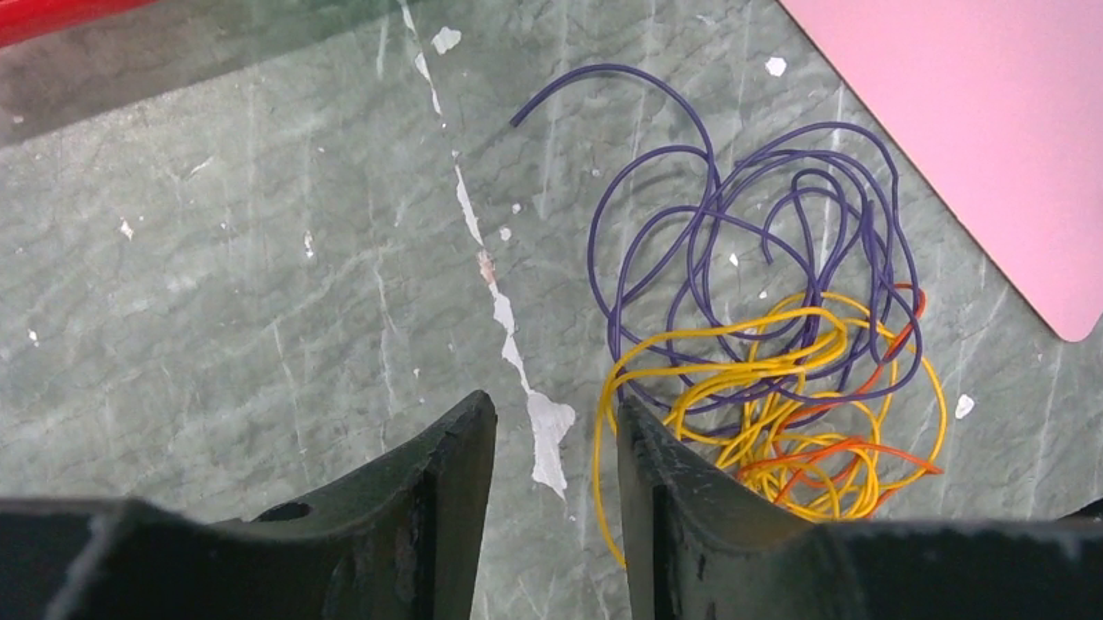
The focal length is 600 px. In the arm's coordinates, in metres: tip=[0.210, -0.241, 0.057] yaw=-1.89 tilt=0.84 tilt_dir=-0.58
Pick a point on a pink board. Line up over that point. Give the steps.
Pink board: at (1008, 86)
Going straight down, the gripper lands at: (519, 373)
Gap right in the image ~ 0.191 m
Gap up in the image ~ 0.108 m
Image right, in the arm's axes = (cos(yaw), sin(yaw)) = (cos(-1.89), sin(-1.89)) = (-0.314, -0.949)
Image up, in the arm's axes = (-sin(yaw), cos(yaw)) = (0.949, -0.314)
Move = gap right * image right + gap up * image up = 0.191 * (-0.314, -0.949) + 0.108 * (0.949, -0.314) = (0.043, -0.215) m
Target = tip + move = (0.210, -0.241) + (0.043, -0.215) = (0.253, -0.456) m
Distance to move = sqrt(0.043**2 + (-0.215)**2) = 0.219 m
Lined up to begin with (within 0.02 m)? 0.219 >= 0.02, so no
